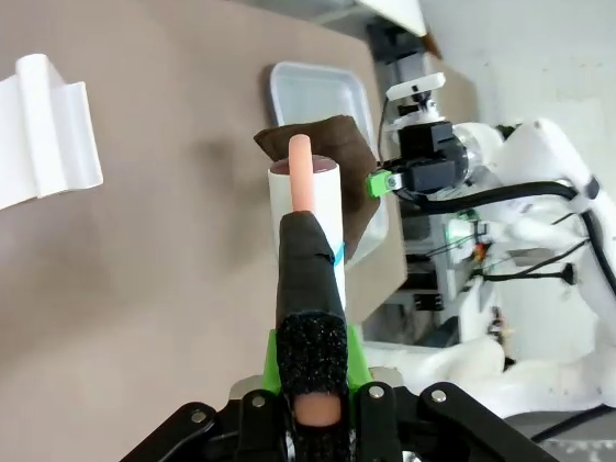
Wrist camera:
From where this photo was taken, how far away is point (550, 45), in m?
Answer: 2.97
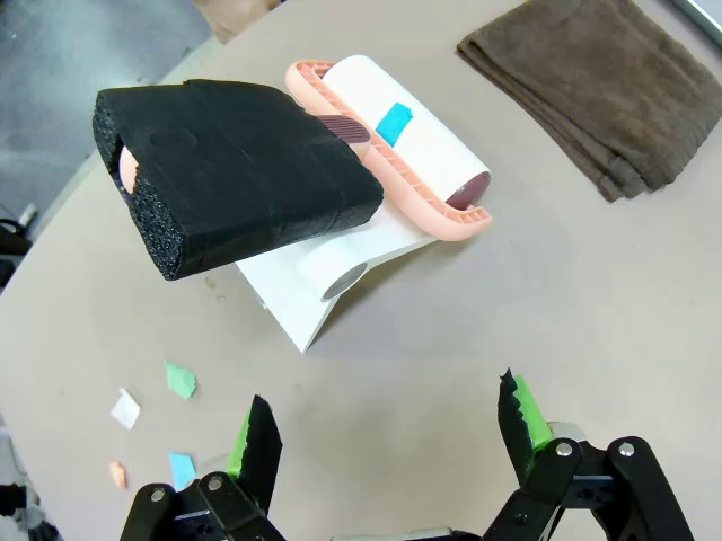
From where this photo was taken, how far away is point (495, 193), in m?
Answer: 0.24
